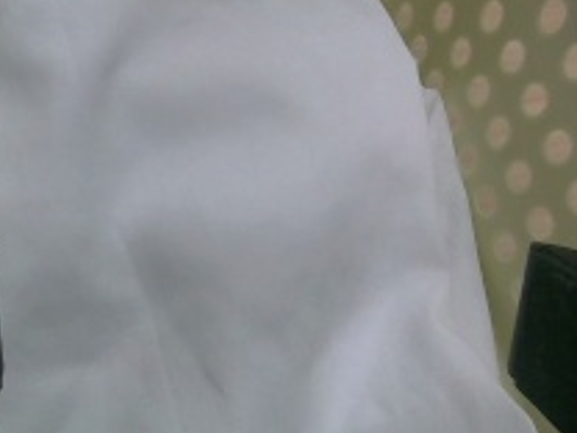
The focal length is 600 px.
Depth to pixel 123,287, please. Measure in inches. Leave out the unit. 5.5
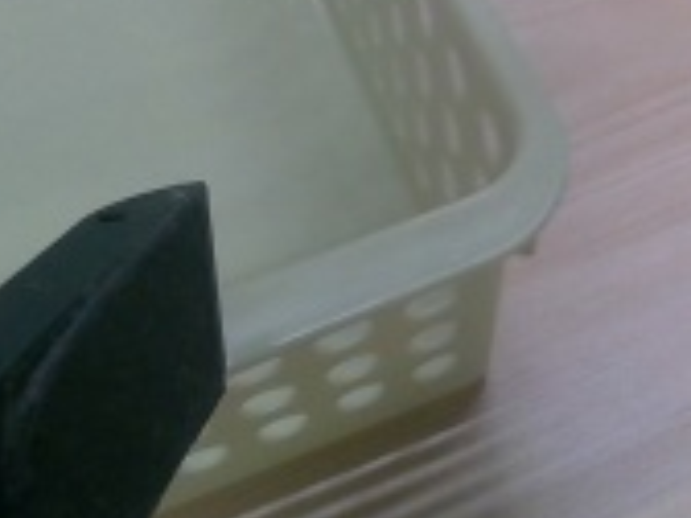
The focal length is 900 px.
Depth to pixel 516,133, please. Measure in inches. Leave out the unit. 5.1
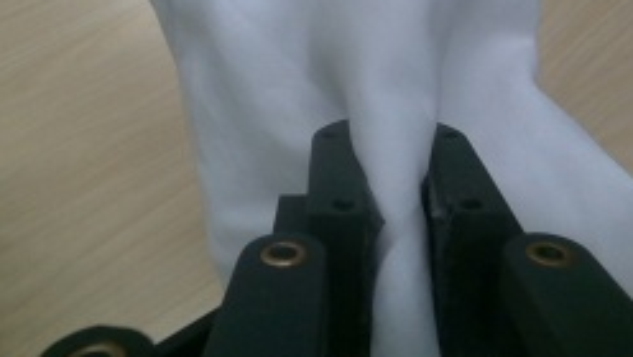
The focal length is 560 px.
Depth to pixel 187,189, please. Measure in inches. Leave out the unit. 11.3
